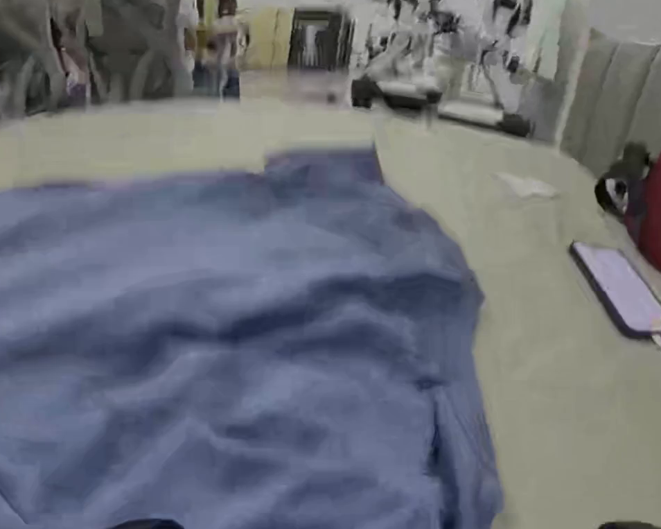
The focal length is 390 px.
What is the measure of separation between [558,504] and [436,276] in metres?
0.181

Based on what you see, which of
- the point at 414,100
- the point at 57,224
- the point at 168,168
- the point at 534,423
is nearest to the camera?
the point at 534,423

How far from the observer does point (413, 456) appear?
17.0cm

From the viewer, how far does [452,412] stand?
19.1 cm

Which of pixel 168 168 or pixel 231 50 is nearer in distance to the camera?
pixel 168 168

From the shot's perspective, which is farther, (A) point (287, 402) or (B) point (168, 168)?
(B) point (168, 168)

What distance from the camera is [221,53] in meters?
1.482

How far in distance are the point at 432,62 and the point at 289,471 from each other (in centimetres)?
403.6

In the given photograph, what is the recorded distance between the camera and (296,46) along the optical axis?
646.2cm

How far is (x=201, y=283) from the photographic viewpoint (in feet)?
0.946

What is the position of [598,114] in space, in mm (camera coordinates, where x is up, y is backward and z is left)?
(389, -756, -607)

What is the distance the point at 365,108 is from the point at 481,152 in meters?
3.088

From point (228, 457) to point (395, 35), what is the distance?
3.882 m

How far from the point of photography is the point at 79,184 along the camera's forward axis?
1.599ft

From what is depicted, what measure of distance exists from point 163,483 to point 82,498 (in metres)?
0.043

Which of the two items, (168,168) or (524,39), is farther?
(524,39)

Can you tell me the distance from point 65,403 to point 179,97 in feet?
4.601

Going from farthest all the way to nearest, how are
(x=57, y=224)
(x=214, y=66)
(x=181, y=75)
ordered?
(x=214, y=66) → (x=181, y=75) → (x=57, y=224)

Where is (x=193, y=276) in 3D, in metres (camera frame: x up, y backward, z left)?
(-0.006, -0.299, 0.107)

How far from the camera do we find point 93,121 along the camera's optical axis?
2.978 feet

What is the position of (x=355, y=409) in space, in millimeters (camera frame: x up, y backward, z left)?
(-75, -195, -12)

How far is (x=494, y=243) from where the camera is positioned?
1.305 ft

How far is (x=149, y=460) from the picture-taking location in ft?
0.525
